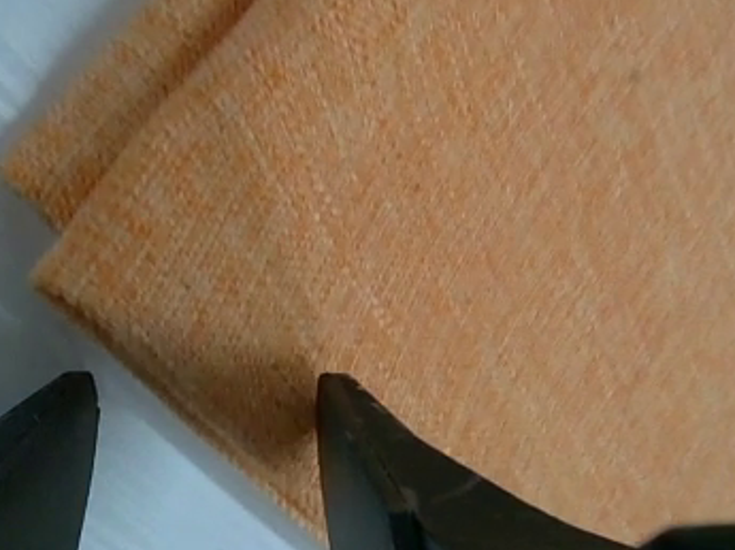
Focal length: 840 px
**Question:** Tell me how far into the scene point (258, 282) sits, measured from the camera. [millimeters] Leave out the unit.
**Answer:** 156

**Question:** So how far away from us is point (565, 212) in this picture, in millimeters? Leave out the unit.
**Answer:** 213

**Question:** Give me the difference in range between point (701, 186) and point (591, 67), the first being farther. [millimeters] Leave out the unit.
**Answer:** 48

**Question:** Measured from the camera, is point (599, 26) farther than point (371, 175)? Return a boolean.
**Answer:** True

**Question:** What's the range from the camera to point (322, 529), in millimeters? Leave out the unit.
**Answer:** 180

**Question:** Quick check: how far is point (701, 186) from point (591, 67), in millimeters? Leave out the unit.
**Answer:** 69

**Question:** Roughly how far is point (599, 26) from point (322, 529) in the actual scene, in millimeters? Leave out the unit.
**Answer:** 130

